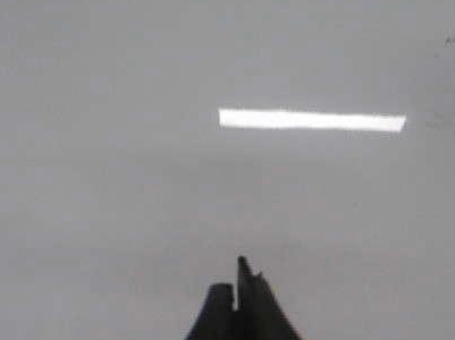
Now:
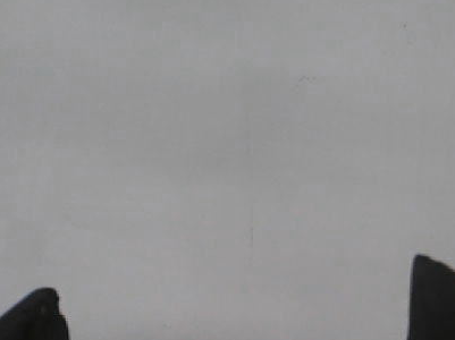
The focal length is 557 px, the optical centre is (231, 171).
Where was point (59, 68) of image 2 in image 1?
[102, 250]
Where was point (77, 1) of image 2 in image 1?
[118, 201]
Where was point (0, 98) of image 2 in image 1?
[55, 275]
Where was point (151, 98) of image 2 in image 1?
[171, 268]
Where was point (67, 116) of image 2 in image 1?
[106, 286]
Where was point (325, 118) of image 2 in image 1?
[306, 277]
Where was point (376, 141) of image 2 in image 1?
[347, 294]
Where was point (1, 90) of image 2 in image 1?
[57, 269]
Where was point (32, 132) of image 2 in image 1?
[78, 301]
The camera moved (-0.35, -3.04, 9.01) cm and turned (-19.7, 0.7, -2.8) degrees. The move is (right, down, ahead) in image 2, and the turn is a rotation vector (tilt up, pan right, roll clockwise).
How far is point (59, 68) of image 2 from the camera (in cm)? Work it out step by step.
Match in image 1: (102, 250)
Lens distortion: small
Corrected for the turn = (102, 250) rotated by (19.7, -0.7, 2.8) degrees = (94, 50)
Shift in x = 94 - 59 = 35 px
Pixels from centre = 94 - 231 = -137 px
Depth = (focal length * move right - pixels from centre * move ahead) / shift = (557 * (-0.35) - (-137) * 9.01) / 35 = (-194.95 - (-1234.37)) / 35 = 1039.42 / 35 = 29.7 cm
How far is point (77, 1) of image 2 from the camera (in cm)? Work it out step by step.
Match in image 1: (118, 201)
Lens distortion: small
Corrected for the turn = (118, 201) rotated by (19.7, -0.7, 2.8) degrees = (109, -2)
Shift in x = 109 - 77 = 32 px
Pixels from centre = 109 - 231 = -122 px
Depth = (focal length * move right - pixels from centre * move ahead) / shift = (557 * (-0.35) - (-122) * 9.01) / 32 = (-194.95 - (-1099.22)) / 32 = 904.27 / 32 = 28.3 cm
